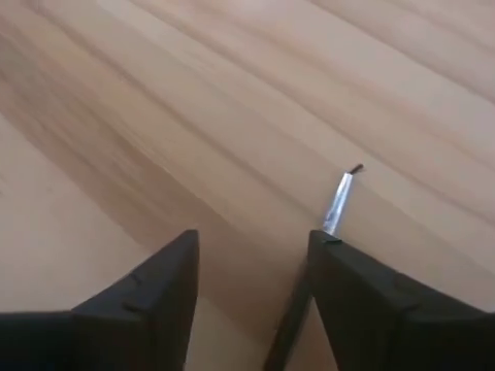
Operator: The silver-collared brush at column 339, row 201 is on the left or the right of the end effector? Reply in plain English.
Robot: Should be right.
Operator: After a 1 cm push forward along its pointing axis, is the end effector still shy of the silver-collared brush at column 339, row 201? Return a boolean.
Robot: True
